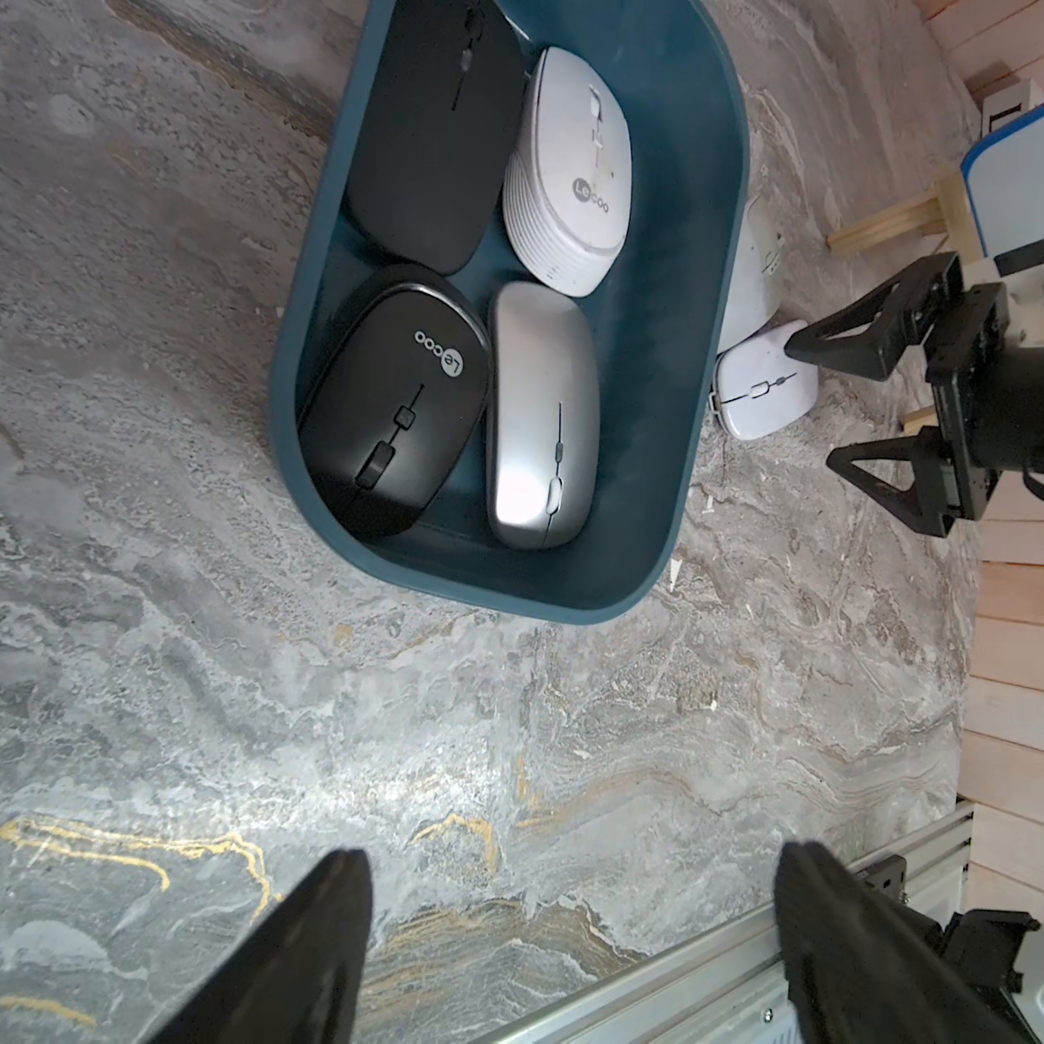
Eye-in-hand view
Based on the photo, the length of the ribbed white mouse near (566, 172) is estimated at ten centimetres.
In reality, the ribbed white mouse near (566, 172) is six centimetres wide.
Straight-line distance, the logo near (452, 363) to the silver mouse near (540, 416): five centimetres.
